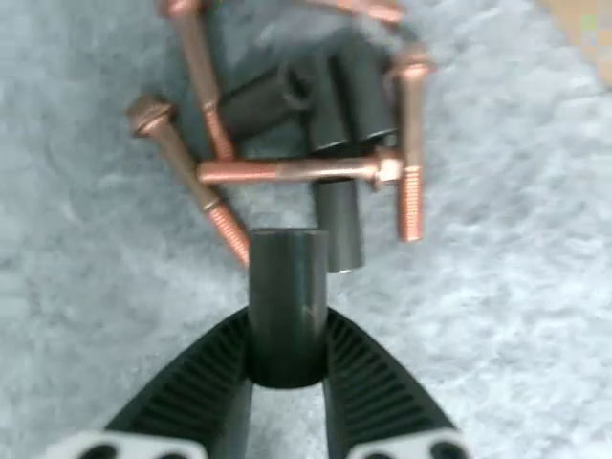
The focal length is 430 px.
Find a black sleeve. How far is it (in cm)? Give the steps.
Location: (288, 277)
Edge pixels: (287, 229), (287, 388)
Span in the image = 388 - 229 = 159 px
Real span: about 3.9 cm
Distance from the camera = focal length * real span / span in the image = 430 * 3.9 / 159 = 10.5 cm
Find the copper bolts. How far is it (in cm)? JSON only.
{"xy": [297, 172], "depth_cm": 16.3}
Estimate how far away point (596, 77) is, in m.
0.173
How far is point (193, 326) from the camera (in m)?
0.176
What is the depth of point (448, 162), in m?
0.173
